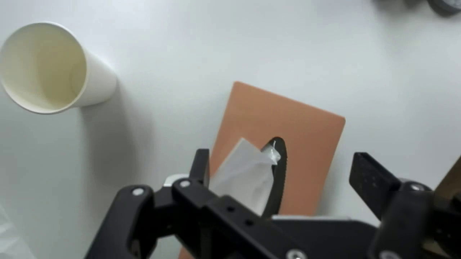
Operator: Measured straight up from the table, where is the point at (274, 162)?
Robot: 0.128 meters
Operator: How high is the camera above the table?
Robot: 0.375 meters
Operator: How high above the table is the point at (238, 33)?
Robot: 0.000 meters
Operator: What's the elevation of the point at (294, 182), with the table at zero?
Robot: 0.123 meters
